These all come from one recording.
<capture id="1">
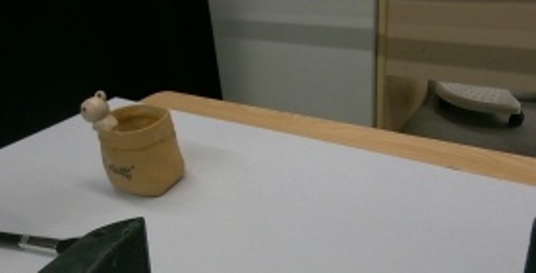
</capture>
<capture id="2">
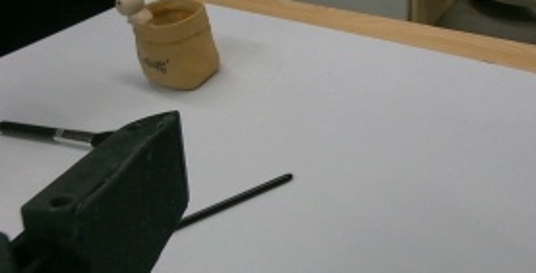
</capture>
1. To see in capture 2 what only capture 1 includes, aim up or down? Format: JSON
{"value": "up"}
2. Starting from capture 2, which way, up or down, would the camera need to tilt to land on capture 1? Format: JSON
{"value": "up"}
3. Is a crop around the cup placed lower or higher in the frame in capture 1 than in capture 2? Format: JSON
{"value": "lower"}
